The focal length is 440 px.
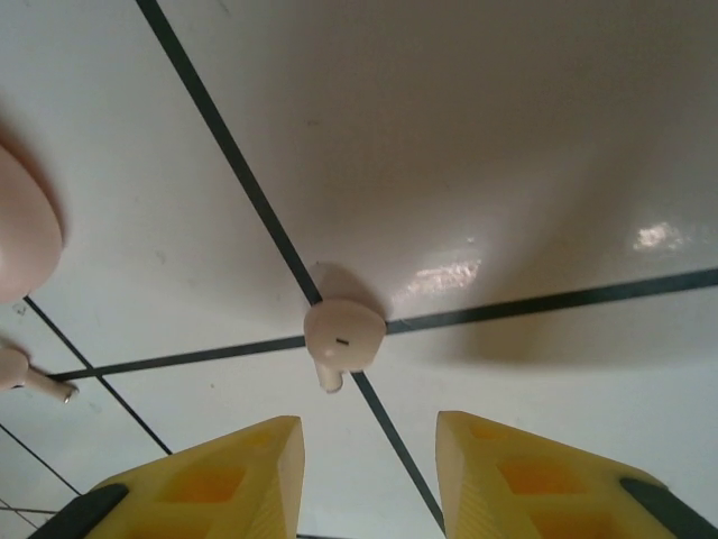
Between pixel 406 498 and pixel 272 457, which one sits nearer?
pixel 272 457

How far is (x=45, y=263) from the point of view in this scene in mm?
111

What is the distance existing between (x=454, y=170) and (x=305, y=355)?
63 mm

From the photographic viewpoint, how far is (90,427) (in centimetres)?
18.1

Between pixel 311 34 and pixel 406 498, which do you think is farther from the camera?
pixel 406 498

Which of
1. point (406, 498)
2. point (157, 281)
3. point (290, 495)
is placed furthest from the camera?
point (406, 498)

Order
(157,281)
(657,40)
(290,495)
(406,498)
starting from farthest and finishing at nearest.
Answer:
(406,498), (157,281), (290,495), (657,40)

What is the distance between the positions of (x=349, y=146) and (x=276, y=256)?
0.032m

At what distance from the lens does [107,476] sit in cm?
20.8

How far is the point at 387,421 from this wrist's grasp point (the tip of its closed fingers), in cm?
3.0

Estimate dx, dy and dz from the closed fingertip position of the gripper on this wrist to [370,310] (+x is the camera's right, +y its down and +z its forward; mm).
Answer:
(1, -26, 7)

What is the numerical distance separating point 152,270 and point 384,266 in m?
0.063

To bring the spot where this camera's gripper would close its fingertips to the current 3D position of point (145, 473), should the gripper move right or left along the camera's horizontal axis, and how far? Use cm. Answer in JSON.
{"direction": "left", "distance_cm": 3.5}

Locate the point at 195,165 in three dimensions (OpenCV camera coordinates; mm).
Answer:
(-34, -23, 92)

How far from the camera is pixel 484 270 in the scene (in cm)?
8.6

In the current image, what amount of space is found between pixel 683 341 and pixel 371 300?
61 millimetres

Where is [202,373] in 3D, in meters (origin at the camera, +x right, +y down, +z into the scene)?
(-0.048, 0.030, 0.135)

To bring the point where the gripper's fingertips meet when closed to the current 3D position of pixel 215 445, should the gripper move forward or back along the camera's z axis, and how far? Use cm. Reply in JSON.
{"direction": "back", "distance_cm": 1.7}

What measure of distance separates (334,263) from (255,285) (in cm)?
2.3

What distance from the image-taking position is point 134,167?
0.318 feet

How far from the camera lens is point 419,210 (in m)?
0.083

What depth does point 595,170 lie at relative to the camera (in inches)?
2.77

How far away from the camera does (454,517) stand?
0.253 ft

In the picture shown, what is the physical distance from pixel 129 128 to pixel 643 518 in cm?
10.8

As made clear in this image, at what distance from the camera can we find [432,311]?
0.096m

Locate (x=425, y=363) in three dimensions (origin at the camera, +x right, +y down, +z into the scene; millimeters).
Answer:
(16, 21, 105)

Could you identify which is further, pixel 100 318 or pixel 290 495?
pixel 100 318
